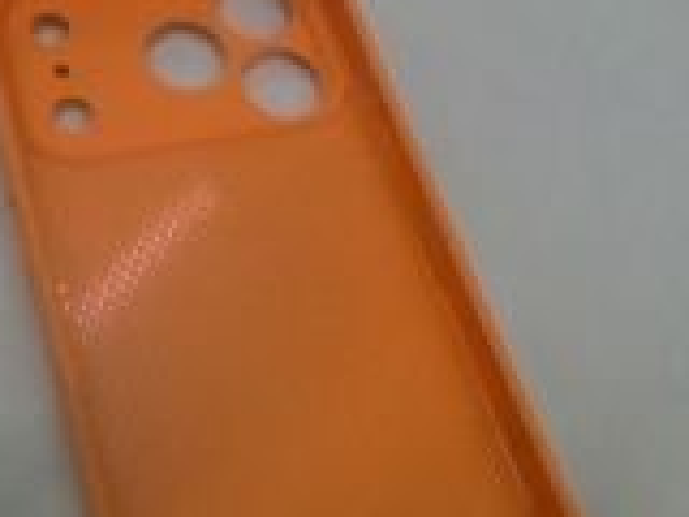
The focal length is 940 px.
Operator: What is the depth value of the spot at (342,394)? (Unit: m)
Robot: Its depth is about 0.165 m.
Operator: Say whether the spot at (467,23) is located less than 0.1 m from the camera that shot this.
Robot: no
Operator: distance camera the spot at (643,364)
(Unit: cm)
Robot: Maybe 19.0 cm.
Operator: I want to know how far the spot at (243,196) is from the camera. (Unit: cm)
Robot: 17.7 cm or so.
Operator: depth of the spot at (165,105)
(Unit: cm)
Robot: The spot at (165,105) sits about 18.2 cm away.
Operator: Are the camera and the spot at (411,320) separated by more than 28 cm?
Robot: no
